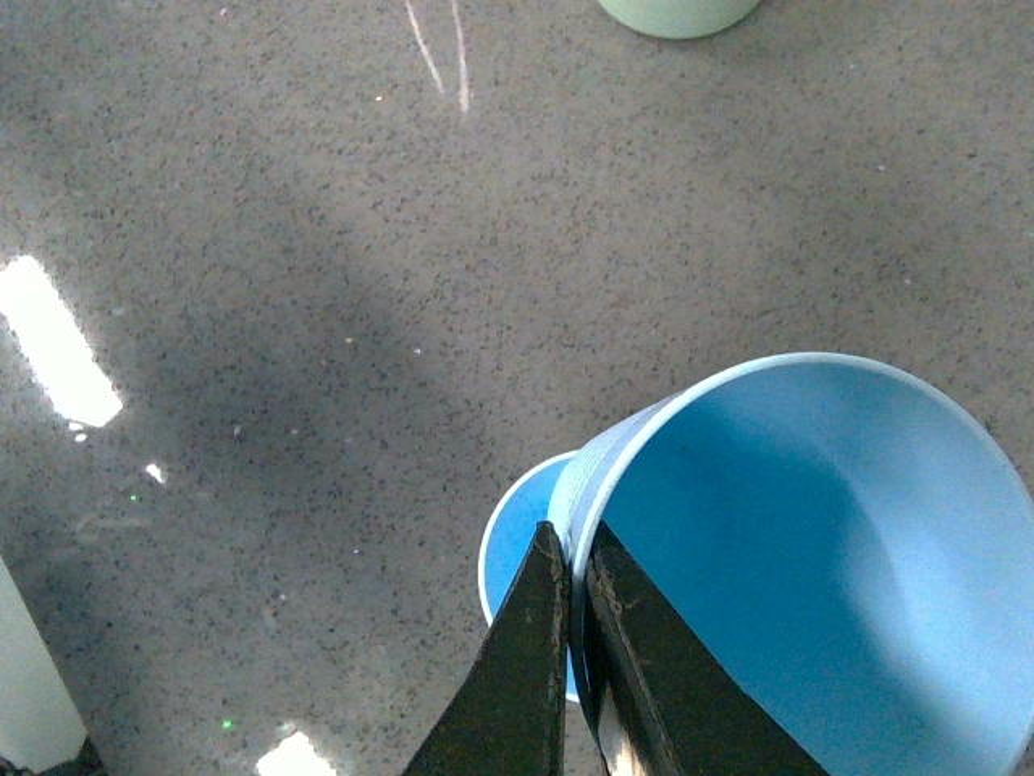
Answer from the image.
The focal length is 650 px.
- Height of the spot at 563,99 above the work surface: 0.0 cm
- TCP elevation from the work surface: 18.2 cm
